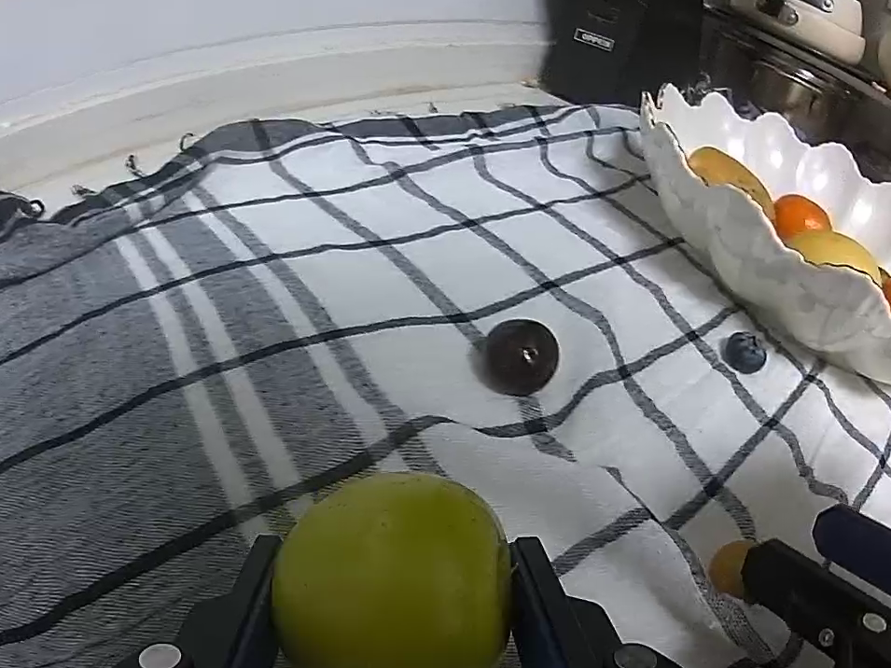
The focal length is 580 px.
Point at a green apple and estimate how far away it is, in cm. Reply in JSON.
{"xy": [395, 577], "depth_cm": 8.8}
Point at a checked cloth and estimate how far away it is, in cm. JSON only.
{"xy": [151, 370], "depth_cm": 20.7}
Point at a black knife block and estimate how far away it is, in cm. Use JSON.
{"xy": [633, 42], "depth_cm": 39.8}
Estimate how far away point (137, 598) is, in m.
0.15
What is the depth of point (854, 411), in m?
0.22
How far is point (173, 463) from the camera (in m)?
0.18
